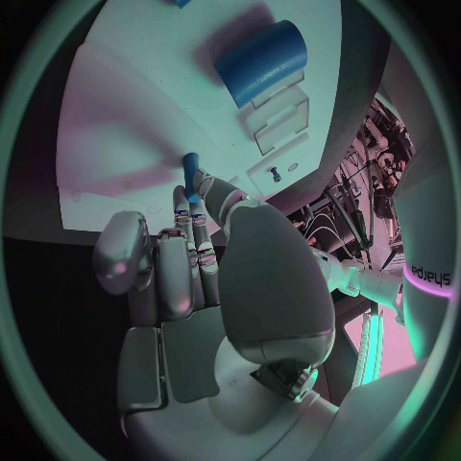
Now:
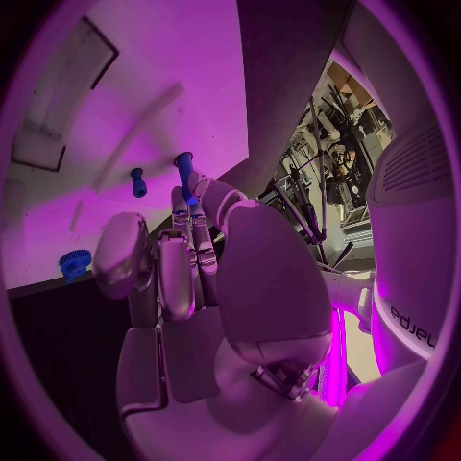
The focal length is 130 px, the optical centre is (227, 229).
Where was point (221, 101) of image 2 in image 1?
[316, 139]
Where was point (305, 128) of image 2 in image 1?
[355, 136]
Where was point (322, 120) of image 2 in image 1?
[369, 127]
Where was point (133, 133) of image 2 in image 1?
[283, 149]
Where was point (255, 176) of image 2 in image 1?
[318, 182]
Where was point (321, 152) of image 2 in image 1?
[369, 160]
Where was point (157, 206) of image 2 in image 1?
[264, 194]
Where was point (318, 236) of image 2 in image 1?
[365, 243]
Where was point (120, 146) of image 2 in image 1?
[275, 154]
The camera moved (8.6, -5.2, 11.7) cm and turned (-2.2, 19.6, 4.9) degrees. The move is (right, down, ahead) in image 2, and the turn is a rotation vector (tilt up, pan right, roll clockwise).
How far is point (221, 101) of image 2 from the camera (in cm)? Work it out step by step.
In image 1: (316, 139)
Lens distortion: too large to triangulate
Depth by eye ≈ 9.7 cm
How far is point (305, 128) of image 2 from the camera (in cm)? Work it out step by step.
In image 1: (355, 136)
Lens distortion: too large to triangulate
Depth by eye ≈ 188.8 cm
